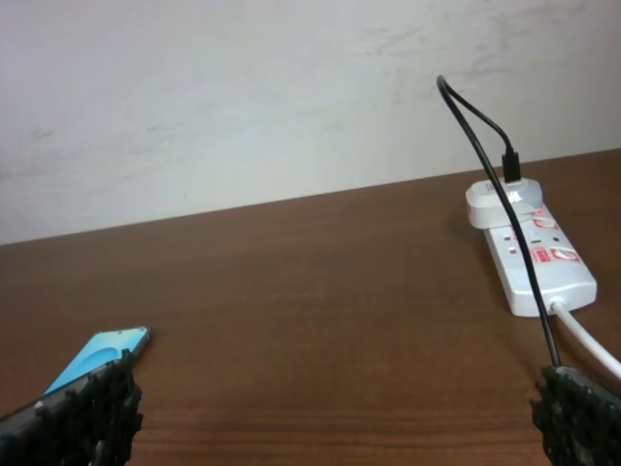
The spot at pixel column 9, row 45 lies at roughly 61 centimetres from the camera.
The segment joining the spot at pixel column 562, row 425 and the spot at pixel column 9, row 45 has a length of 77 centimetres.
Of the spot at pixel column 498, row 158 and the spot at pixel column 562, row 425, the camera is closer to the spot at pixel column 562, row 425.
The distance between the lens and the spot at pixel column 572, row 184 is 48 centimetres.
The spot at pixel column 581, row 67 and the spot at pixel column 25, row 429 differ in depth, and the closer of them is the spot at pixel column 25, row 429.
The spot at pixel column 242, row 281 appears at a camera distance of 48 centimetres.
